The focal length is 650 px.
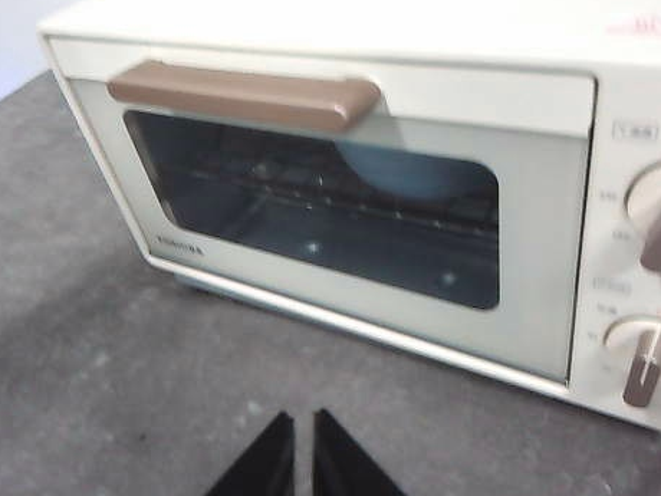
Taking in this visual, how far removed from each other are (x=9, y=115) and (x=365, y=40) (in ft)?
2.237

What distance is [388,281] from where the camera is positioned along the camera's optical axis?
1.144 feet

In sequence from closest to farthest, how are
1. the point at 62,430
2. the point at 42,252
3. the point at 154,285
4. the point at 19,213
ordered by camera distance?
1. the point at 62,430
2. the point at 154,285
3. the point at 42,252
4. the point at 19,213

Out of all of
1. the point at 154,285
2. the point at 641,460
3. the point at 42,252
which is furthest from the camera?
the point at 42,252

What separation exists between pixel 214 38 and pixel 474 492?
0.251 m

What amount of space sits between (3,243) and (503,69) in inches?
19.38

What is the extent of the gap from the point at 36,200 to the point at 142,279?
200 millimetres

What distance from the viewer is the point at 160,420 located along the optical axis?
1.270 feet

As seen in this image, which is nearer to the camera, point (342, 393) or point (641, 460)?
point (641, 460)

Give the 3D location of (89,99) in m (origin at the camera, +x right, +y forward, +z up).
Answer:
(-0.142, 0.381, 0.087)

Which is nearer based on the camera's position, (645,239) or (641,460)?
(645,239)

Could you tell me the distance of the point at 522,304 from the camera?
30.2 centimetres

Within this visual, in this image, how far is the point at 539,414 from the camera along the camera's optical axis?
13.83 inches

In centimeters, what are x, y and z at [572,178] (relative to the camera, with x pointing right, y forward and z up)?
(8.9, 24.6, 2.5)

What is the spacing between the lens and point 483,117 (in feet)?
0.816

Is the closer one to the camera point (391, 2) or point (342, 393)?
point (391, 2)

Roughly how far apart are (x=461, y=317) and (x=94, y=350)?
261 mm

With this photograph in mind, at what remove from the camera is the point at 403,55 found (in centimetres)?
25.0

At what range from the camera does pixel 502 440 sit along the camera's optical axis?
0.342 meters

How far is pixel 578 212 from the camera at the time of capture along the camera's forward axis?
0.833 ft

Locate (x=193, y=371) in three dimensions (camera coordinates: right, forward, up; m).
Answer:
(-0.089, 0.414, -0.080)

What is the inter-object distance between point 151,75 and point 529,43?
0.173 m

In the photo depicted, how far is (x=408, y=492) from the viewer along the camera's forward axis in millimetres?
327
